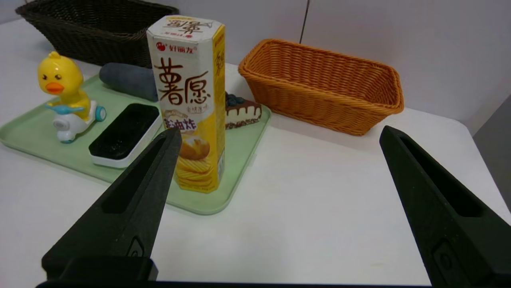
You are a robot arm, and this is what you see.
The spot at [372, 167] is 0.0 cm above the table.
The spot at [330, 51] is 8.9 cm above the table.
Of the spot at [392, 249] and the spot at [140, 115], the spot at [140, 115] is higher.
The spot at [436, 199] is 24.1 cm above the table.
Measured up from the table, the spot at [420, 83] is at 6.1 cm.
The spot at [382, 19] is 16.8 cm above the table.
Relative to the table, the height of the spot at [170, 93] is 15.9 cm.
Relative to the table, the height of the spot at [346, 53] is 8.9 cm.
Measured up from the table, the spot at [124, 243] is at 23.2 cm.
